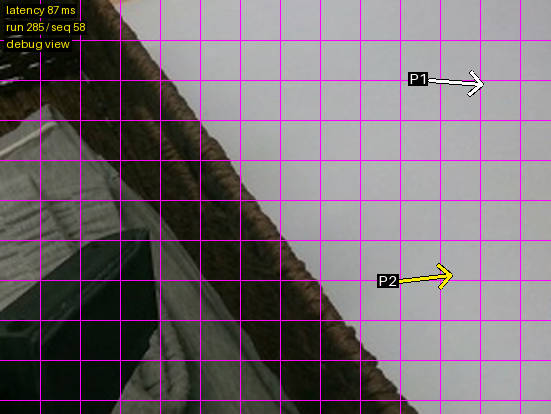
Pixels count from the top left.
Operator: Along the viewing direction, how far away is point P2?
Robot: 24cm
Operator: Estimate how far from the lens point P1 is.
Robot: 33cm
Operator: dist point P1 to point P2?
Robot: 17cm
